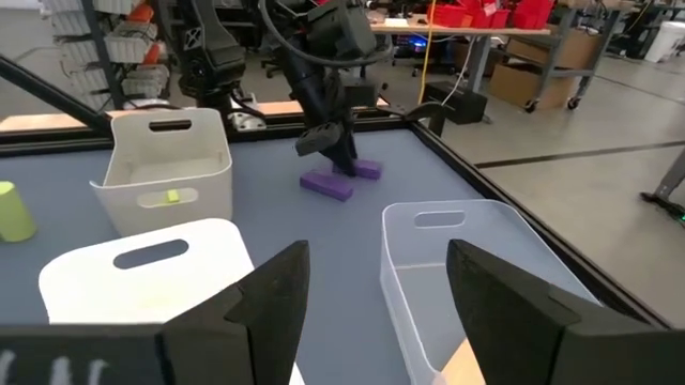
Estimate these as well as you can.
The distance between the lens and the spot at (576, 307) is 6.3 cm.
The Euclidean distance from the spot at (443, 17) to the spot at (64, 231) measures 257.1 cm.
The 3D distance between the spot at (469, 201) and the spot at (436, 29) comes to 226.6 cm.
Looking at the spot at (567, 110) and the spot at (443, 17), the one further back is the spot at (567, 110).
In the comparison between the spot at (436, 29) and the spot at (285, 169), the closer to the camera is the spot at (285, 169).
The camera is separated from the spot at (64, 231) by 38.4 cm.
